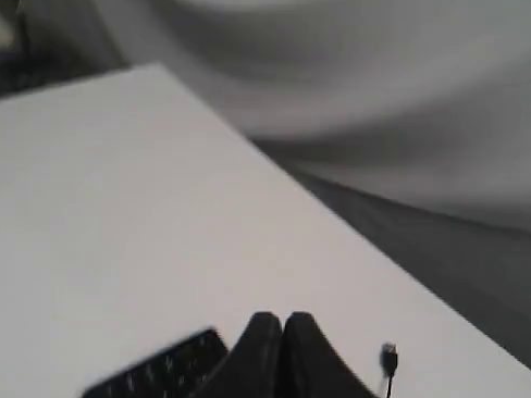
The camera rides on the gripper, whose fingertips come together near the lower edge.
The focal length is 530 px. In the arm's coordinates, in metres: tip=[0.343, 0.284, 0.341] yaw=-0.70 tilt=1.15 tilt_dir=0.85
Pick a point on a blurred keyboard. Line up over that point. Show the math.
Blurred keyboard: pixel (151, 387)
Spot straight below the gripper: below the picture
Gap right in the picture ~ -0.088 m
Gap up in the picture ~ 0.190 m
Picture right, in the arm's axes = (cos(yaw), sin(yaw)) = (cos(-0.70), sin(-0.70)) = (0.765, -0.644)
Picture up, in the arm's axes = (-sin(yaw), cos(yaw)) = (0.644, 0.765)
Move = gap right * picture right + gap up * picture up = -0.088 * (0.765, -0.644) + 0.190 * (0.644, 0.765) = (0.055, 0.202) m
Target = tip + move = (0.343, 0.284) + (0.055, 0.202) = (0.398, 0.486) m
Length of the move = sqrt(0.055**2 + 0.202**2) = 0.209 m
Lined up before moving (within 0.02 m)? 0.209 >= 0.02, so no
